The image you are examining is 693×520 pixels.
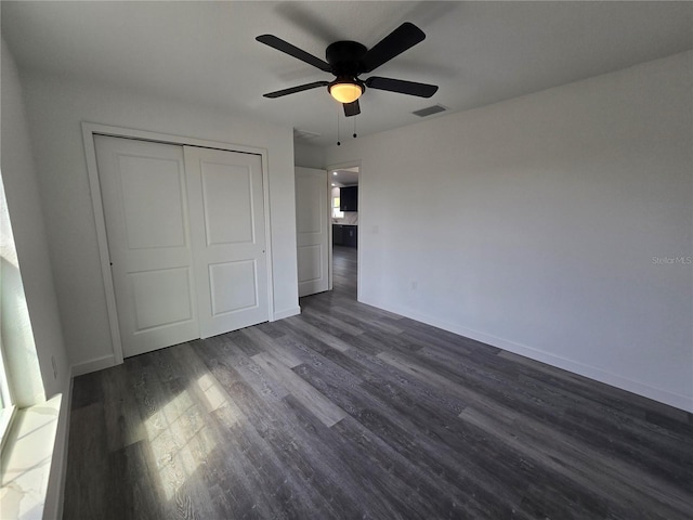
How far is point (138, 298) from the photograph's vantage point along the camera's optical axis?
9.06 ft

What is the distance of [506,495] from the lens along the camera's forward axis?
1445mm

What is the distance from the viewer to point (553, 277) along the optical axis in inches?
102

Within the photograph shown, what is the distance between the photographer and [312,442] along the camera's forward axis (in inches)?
69.6

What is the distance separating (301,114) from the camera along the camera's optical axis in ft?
10.1

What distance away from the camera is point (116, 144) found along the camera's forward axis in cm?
253

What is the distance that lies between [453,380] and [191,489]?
1942mm

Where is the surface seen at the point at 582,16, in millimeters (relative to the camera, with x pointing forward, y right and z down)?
(1579, 1292, -1334)

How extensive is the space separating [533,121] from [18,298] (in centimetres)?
377

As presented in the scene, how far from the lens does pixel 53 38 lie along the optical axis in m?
1.73

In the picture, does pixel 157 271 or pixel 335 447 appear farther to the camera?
pixel 157 271

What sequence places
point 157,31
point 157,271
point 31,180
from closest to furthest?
point 157,31
point 31,180
point 157,271

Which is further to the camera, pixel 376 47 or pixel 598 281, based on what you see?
pixel 598 281

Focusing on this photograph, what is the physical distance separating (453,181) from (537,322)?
166 centimetres

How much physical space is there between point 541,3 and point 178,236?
326 cm

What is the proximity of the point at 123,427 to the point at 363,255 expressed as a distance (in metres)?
3.21

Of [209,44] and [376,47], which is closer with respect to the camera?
[376,47]

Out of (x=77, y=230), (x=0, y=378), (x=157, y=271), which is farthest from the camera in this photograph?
(x=157, y=271)

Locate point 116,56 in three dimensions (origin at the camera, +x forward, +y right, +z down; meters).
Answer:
(1.95, -1.56, -1.37)

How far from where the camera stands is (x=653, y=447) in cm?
175

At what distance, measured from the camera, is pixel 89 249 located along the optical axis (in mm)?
2443

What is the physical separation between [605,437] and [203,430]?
2.58m

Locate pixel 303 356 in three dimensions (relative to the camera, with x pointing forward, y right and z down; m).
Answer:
(2.79, -0.41, 0.94)
